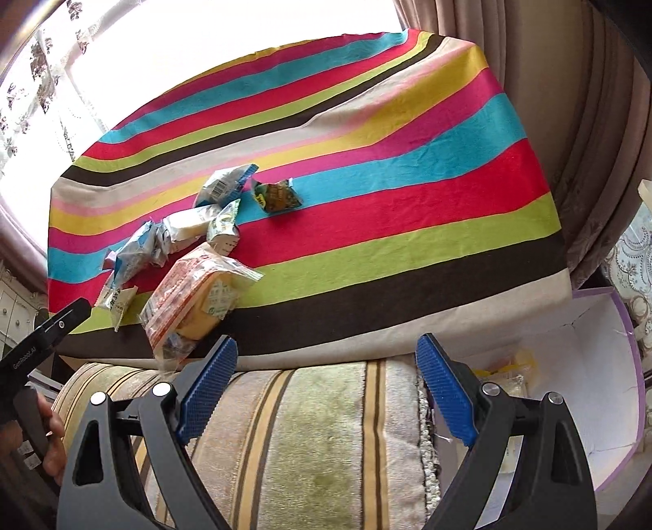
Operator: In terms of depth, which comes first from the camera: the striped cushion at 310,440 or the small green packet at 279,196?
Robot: the striped cushion
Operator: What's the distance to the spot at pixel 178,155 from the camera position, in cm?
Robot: 41.7 cm
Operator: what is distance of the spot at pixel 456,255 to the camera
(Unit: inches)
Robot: 8.3 in
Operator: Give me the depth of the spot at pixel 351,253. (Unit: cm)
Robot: 23.2 cm
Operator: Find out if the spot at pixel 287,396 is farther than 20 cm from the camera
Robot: no
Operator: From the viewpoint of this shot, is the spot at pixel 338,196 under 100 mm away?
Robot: no
